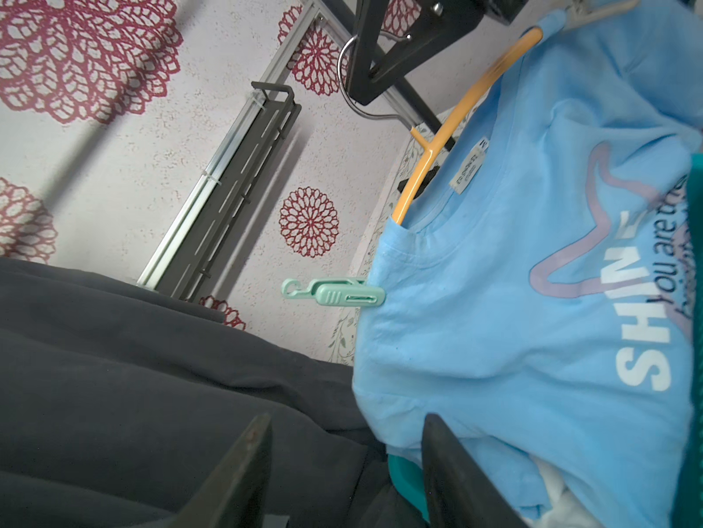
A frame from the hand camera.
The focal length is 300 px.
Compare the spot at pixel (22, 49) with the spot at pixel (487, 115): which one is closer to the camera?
the spot at pixel (487, 115)
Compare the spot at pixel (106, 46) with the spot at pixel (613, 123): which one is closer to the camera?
the spot at pixel (613, 123)
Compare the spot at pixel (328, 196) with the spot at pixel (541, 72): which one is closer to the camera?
the spot at pixel (541, 72)
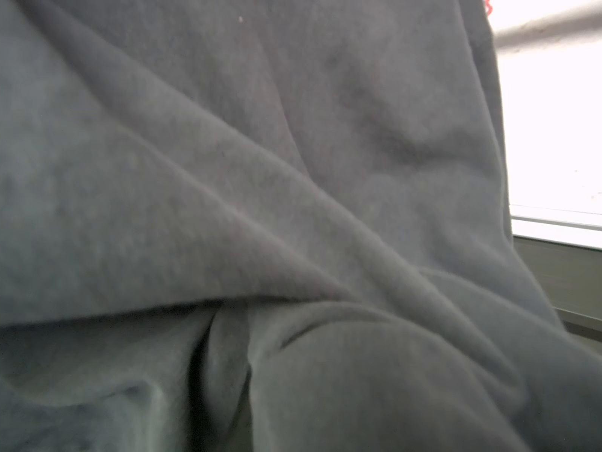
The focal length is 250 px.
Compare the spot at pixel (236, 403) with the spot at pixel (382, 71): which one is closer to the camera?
the spot at pixel (236, 403)
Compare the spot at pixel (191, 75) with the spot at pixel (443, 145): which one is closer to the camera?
the spot at pixel (191, 75)
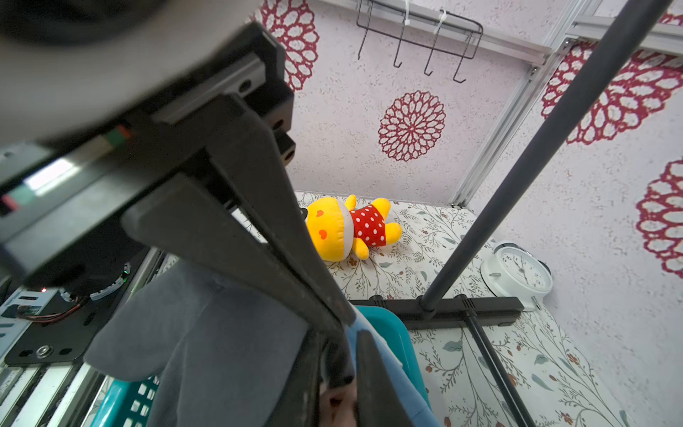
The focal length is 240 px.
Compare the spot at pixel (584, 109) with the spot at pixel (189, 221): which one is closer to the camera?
the spot at pixel (189, 221)
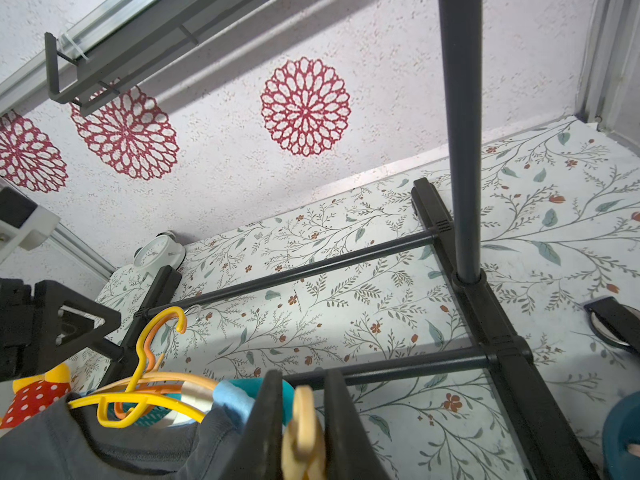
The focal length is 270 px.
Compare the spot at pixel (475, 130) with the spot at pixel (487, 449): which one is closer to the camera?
the spot at pixel (475, 130)
